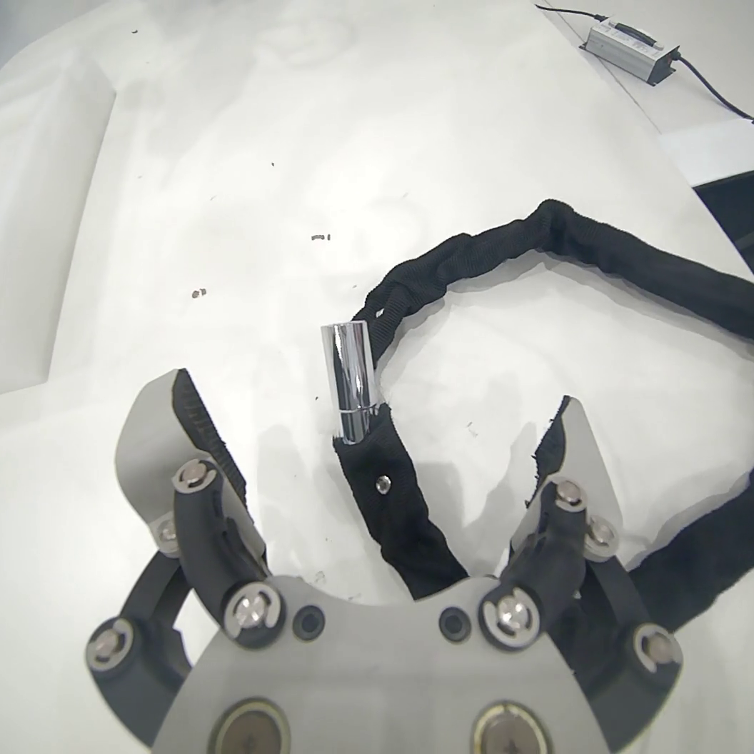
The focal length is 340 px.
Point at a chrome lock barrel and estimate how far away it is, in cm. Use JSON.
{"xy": [348, 379], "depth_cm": 12.5}
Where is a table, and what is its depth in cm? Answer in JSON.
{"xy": [448, 143], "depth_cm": 21.2}
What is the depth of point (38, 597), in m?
0.158
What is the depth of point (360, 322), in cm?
12.7
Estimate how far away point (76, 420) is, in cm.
18.7
